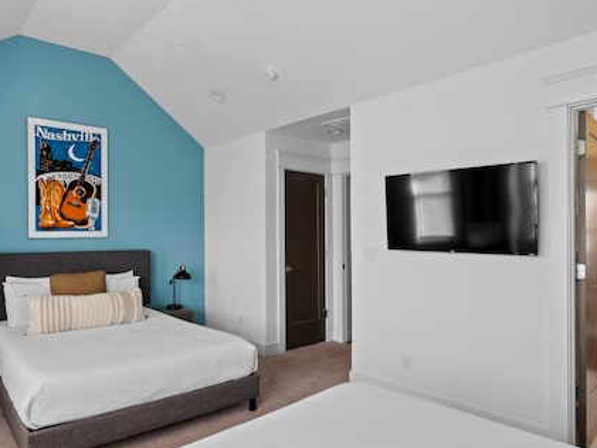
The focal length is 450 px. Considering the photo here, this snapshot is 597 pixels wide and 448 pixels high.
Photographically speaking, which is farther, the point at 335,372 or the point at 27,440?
the point at 335,372

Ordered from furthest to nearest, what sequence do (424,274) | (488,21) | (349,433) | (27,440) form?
(424,274)
(488,21)
(27,440)
(349,433)

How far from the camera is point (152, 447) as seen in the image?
8.68 feet

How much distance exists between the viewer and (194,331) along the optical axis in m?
3.53

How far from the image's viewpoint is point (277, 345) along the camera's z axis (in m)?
4.86

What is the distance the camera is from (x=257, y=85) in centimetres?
409

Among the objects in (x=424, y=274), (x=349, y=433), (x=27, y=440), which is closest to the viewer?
(x=349, y=433)

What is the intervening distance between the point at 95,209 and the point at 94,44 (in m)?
1.65

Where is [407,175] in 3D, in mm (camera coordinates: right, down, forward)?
(801, -364, 3506)

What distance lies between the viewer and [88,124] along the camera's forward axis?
4.47m

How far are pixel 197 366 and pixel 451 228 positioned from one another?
6.55ft

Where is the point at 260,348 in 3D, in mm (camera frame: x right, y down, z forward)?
(-425, 1341, 4778)

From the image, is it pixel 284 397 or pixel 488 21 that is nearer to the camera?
pixel 488 21

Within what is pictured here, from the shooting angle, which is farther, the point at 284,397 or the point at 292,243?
the point at 292,243

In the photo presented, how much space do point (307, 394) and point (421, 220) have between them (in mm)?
1682

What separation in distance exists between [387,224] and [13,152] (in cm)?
348

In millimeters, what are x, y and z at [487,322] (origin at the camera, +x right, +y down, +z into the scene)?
(1230, 657, 3133)

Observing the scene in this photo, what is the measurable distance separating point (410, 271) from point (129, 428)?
228cm

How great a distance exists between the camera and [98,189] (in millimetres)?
4491

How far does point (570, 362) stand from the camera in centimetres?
283

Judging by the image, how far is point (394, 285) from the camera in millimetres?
3638

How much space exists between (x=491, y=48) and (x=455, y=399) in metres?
2.35

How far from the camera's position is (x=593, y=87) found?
2726 millimetres
